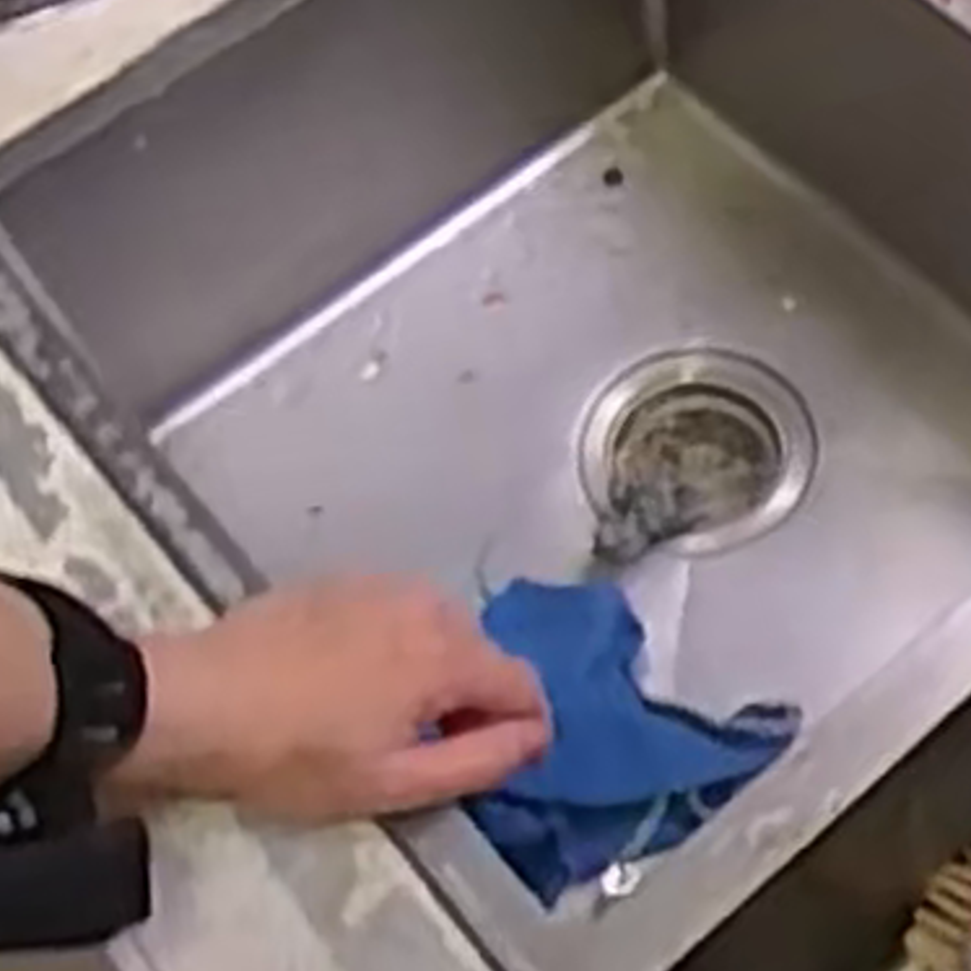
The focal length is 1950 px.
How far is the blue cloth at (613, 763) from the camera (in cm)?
81.4
